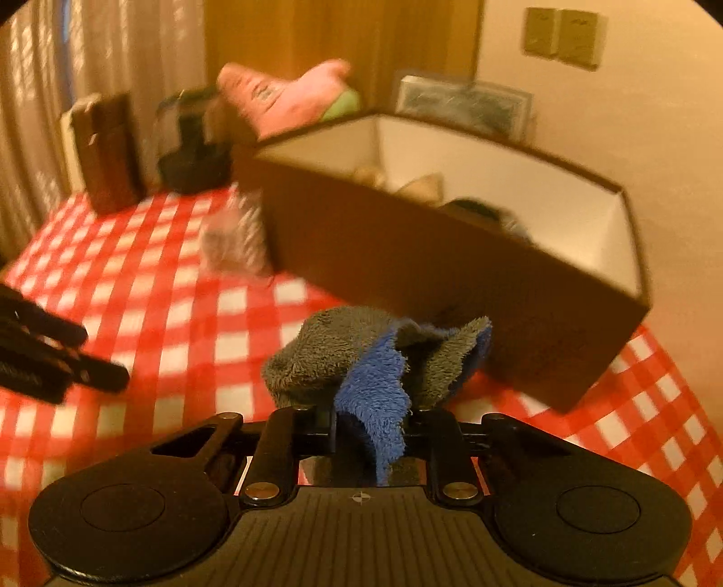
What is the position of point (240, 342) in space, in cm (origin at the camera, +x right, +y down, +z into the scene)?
(-9.6, 2.3, 25.9)

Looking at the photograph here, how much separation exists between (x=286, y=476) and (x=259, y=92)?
0.541 m

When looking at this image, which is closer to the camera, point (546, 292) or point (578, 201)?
point (546, 292)

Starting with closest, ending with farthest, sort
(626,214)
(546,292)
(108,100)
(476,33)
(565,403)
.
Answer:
(546,292) → (565,403) → (626,214) → (108,100) → (476,33)

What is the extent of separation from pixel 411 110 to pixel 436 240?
371 mm

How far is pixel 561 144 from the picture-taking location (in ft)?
1.242

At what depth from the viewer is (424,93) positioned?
433 mm

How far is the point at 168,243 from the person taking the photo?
1.186 ft

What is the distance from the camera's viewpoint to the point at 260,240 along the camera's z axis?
28.9cm

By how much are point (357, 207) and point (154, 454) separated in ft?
0.635

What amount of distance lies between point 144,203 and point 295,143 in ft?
1.003

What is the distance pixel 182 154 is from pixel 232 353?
0.351 metres

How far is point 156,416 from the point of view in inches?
8.13

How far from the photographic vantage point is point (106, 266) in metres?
0.326

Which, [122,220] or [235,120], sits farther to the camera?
[235,120]

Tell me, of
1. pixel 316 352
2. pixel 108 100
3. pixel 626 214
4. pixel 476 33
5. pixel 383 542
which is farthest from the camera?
pixel 476 33

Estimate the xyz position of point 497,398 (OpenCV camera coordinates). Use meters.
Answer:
(0.100, 0.062, 0.228)

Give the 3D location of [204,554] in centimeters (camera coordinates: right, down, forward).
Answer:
(-2.4, 3.7, 3.8)

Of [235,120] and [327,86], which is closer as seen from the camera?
[327,86]

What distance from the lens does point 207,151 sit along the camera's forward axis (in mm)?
425

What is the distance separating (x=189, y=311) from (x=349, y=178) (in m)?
0.188

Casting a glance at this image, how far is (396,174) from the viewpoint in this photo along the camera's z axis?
0.451 metres

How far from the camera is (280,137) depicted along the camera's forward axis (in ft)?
0.986
